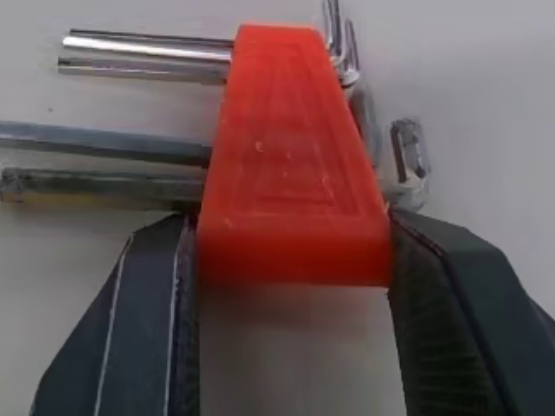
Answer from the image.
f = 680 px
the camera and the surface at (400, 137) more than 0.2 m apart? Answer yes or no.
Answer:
No.
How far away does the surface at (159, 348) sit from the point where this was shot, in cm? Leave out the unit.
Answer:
6.5
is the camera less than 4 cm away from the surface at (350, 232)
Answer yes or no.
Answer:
No.
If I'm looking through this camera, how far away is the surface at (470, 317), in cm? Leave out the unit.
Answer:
7.0
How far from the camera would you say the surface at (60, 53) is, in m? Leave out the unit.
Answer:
0.116
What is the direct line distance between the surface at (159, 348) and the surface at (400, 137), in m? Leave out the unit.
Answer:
0.068
